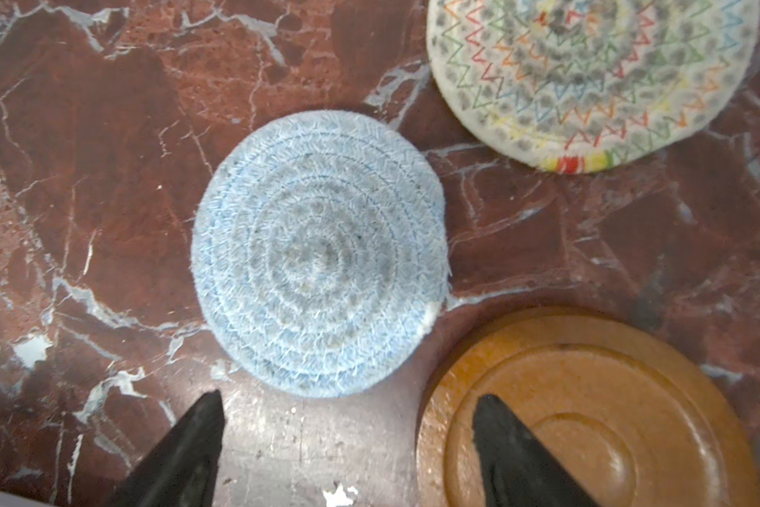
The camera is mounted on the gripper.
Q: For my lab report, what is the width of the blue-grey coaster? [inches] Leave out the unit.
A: 4.1
